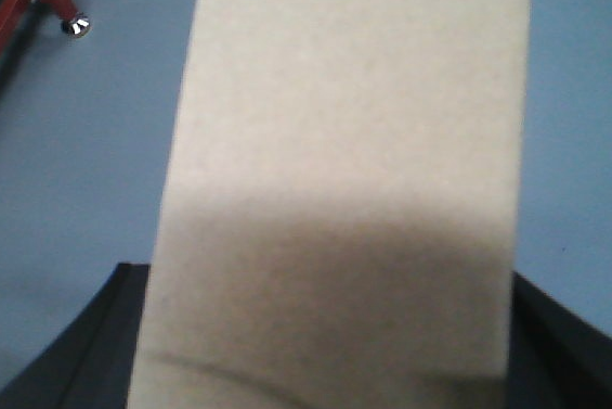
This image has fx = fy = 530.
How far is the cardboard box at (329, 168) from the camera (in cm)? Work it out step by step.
Physical size ~ 5.8 cm
Edges: (170, 158), (517, 180)
Apparent size = sqrt((517 - 170)**2 + (180 - 158)**2) = 348 px
Distance from the camera = focal length * physical size / apparent size = 530 * 5.8 / 348 = 8.8 cm
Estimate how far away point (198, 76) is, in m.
0.093
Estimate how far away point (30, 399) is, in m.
0.076
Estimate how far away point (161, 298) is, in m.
0.087
